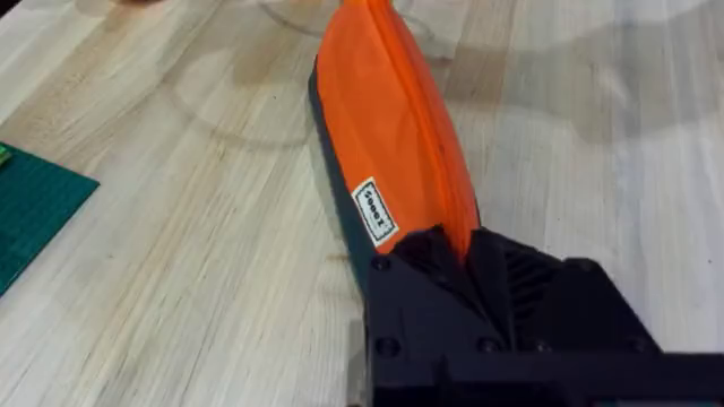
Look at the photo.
1. What's the straight distance from the orange fabric located at (390, 128) over to the small white label located at (378, 219)? Measure in centimetres. Digits only.
4.9
2. Camera-to-orange fabric located at (390, 128) range? Measure in centimetres. Digits only.
21.5
3. How long is the small white label located at (378, 219) in actual size? Measure in centimetres. Digits only.
3.3
